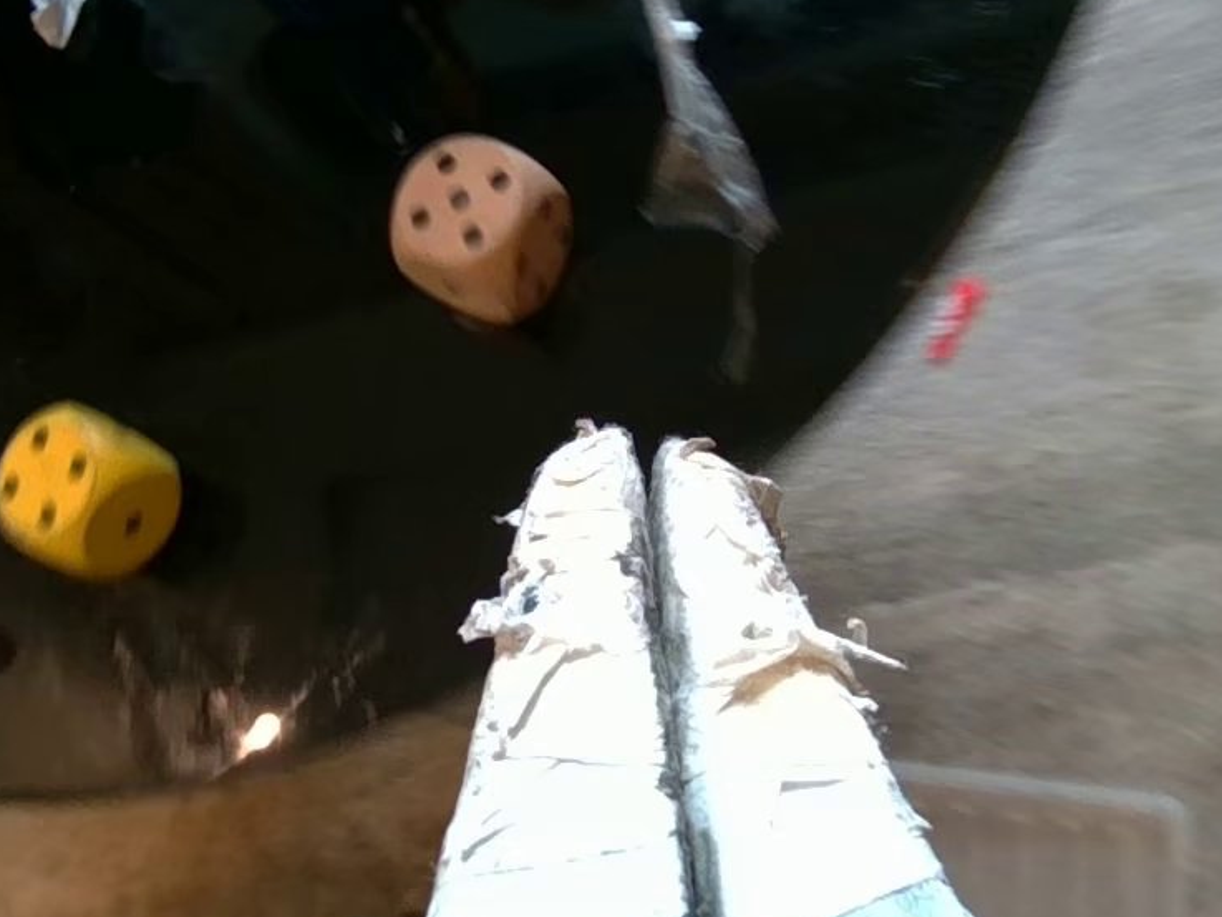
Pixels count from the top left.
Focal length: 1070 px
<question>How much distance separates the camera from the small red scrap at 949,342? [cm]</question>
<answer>80.5</answer>
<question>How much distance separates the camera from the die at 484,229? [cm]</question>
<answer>38.5</answer>
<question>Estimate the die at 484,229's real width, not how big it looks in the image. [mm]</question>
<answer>69</answer>
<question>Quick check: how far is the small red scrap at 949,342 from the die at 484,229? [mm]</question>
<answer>533</answer>
